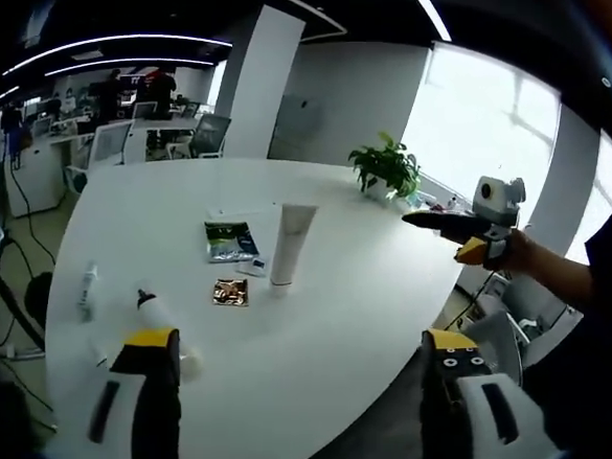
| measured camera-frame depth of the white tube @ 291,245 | 345 mm |
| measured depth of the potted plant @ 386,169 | 1035 mm |
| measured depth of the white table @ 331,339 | 345 mm |
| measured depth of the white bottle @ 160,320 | 245 mm |
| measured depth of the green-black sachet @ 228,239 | 503 mm |
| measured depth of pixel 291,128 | 3500 mm |
